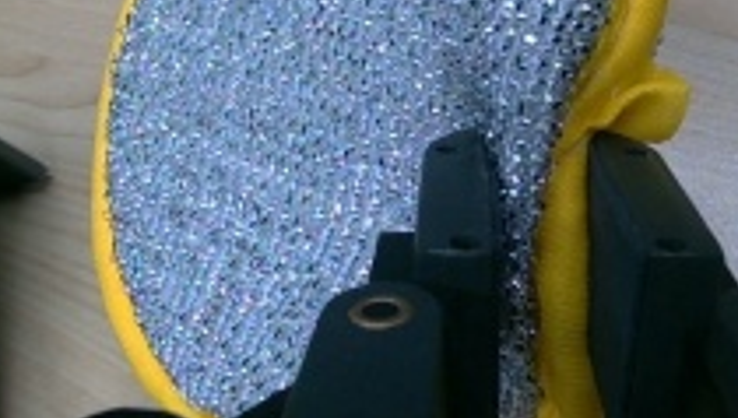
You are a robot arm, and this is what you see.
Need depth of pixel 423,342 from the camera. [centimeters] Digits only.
6.7
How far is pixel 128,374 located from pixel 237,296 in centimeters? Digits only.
8.6
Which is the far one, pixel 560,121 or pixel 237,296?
pixel 237,296
